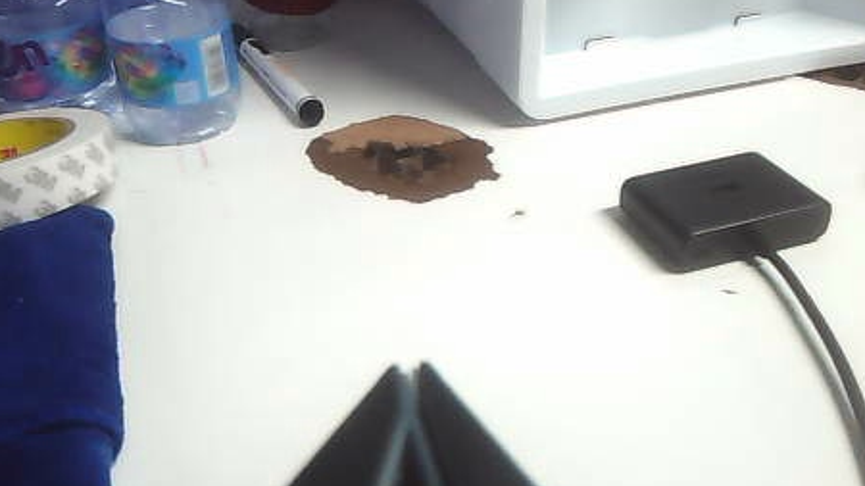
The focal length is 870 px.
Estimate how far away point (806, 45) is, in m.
0.525
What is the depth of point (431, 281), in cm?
37.4
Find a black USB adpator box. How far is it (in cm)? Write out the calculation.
Location: (727, 210)
Edges: (638, 229), (812, 191)
Size in pixels = sqrt((812 - 638)**2 + (229 - 191)**2) = 178 px
Real size ~ 7.6 cm
Depth = focal length * real size / size in pixels = 870 * 7.6 / 178 = 37.1 cm
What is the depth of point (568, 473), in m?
0.286
